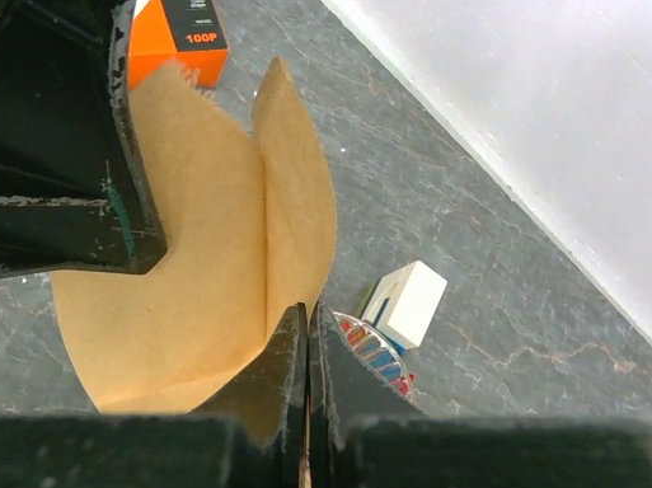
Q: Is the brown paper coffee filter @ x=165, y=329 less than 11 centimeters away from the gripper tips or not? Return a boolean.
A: true
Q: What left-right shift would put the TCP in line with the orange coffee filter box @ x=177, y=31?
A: 10.9 centimeters to the left, more or less.
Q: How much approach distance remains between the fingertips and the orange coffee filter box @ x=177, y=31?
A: 33.5 centimeters in the pointing direction.
